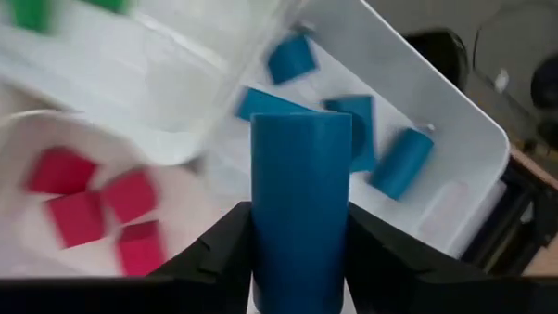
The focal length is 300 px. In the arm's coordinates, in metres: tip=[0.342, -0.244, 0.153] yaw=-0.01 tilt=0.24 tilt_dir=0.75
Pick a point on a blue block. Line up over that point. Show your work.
Blue block: at (300, 218)
Going straight down, the gripper lands at: (291, 218)
Gap right in the picture: about -0.005 m (measured in the arm's xy plane; from this camera angle, the point appears right of the landing spot)
Gap up in the picture: about 0.011 m
Picture right, in the arm's axes = (cos(yaw), sin(yaw)) = (cos(-0.01), sin(-0.01)) = (1.000, -0.010)
Picture up, in the arm's axes = (-sin(yaw), cos(yaw)) = (0.010, 1.000)
Move = gap right * picture right + gap up * picture up = -0.005 * (1.000, -0.010) + 0.011 * (0.010, 1.000) = (-0.005, 0.011) m
New position = tip + move = (0.342, -0.244) + (-0.005, 0.011) = (0.337, -0.233) m
Length of the move = sqrt((-0.005)^2 + 0.011^2) = 0.012 m
Lined up to begin with (within 0.02 m)? 0.012 < 0.02, so yes
